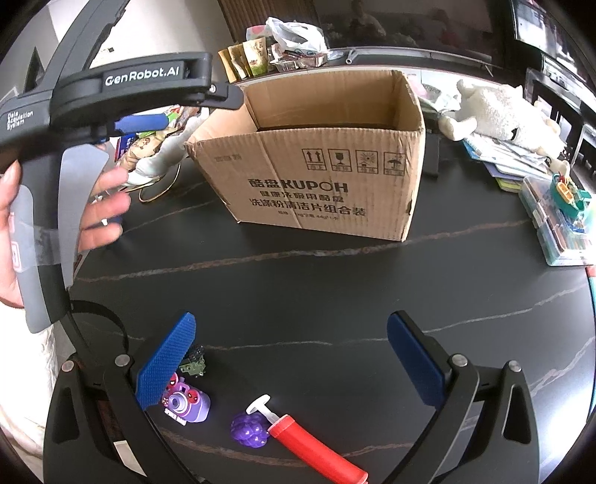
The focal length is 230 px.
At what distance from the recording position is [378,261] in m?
0.24

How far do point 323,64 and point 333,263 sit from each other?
133.0cm

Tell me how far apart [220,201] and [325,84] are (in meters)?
0.26

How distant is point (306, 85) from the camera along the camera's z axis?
9.68 inches

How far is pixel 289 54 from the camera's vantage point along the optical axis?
3.612 ft

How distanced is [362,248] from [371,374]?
14.1 centimetres

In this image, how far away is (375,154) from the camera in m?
0.15

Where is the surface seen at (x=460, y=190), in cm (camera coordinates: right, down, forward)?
(25.3, -7.9, 26.8)

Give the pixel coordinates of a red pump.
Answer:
(317, 452)

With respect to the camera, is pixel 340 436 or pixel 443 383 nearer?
pixel 443 383

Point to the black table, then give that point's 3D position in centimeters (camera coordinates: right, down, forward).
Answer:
(335, 282), at (4.7, 4.3, 24.3)

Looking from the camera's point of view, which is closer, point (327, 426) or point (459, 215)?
point (327, 426)

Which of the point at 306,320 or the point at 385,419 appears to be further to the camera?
the point at 306,320

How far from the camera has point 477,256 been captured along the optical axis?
20.8cm

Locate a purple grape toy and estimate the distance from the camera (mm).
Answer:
(249, 432), 146 mm

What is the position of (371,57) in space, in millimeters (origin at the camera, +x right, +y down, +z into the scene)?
(496, -1163, 1016)

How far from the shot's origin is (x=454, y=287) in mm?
198

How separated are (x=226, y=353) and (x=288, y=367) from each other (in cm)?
7.2

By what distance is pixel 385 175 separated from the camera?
0.17 meters

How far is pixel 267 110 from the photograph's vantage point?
0.955 ft
